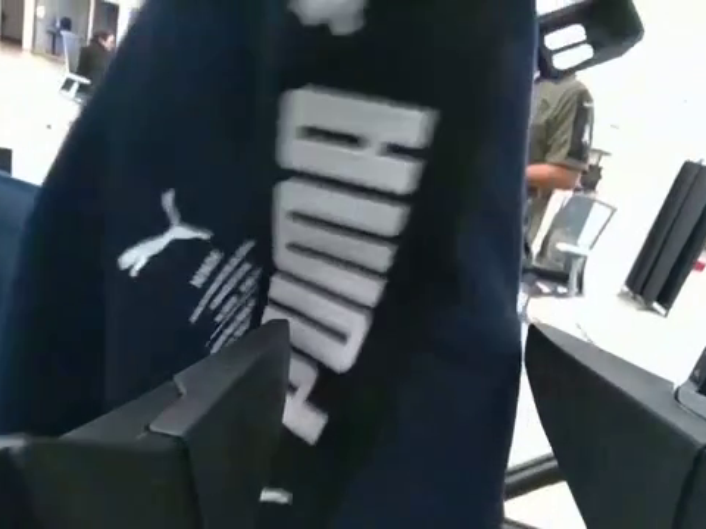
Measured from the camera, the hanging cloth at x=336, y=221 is 0.115 m away.
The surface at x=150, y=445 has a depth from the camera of 0.056 m.
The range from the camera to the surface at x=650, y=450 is 0.065 m.
